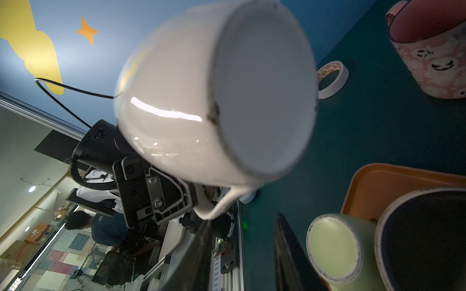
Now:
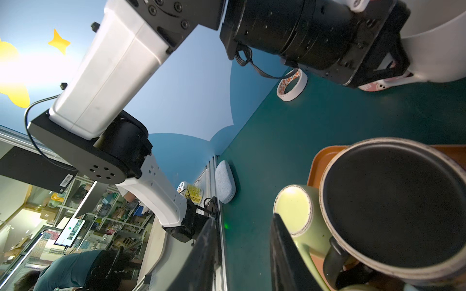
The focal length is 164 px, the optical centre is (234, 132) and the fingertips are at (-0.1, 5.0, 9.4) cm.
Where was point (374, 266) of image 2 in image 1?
out of view
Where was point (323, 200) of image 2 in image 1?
[382, 254]
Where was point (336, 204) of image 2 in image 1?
[401, 264]
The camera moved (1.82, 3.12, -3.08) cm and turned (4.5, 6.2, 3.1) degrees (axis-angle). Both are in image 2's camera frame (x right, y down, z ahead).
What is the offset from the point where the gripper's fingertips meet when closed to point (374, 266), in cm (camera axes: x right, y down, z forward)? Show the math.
In image 1: out of view, so can't triangulate
Depth by eye ≈ 12.1 cm
Right of the camera ≈ 10.3 cm
Down from the camera ≈ 9.3 cm
Offset = (right, down, depth) - fingertips = (10.3, 9.3, 12.1) - (-0.1, 5.0, 9.4) = (10.4, 4.3, 2.7) cm
Between the fingers? no
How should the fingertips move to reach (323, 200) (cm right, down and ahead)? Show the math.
In image 1: (382, 254)
Lens distortion: small
Without the rotation = (382, 254) rotated by (-4.5, -6.2, -3.1) degrees = (366, 255)
Disparity in y = 255 - 200 = 55 px
Pixels from centre = 255 - 132 = 123 px
Depth = (focal length × move down - pixels from centre × move ahead) / disparity = (164 × 3.12 - 123 × (-3.08)) / 55 = (511.68 - (-378.84)) / 55 = 890.52 / 55 = 16.2 cm
Right of the camera ≈ 8.8 cm
Down from the camera ≈ 6.3 cm
Offset = (right, down, depth) - fingertips = (8.8, 6.3, 16.2) - (-0.1, 5.0, 9.4) = (8.9, 1.3, 6.8) cm
Between the fingers? no
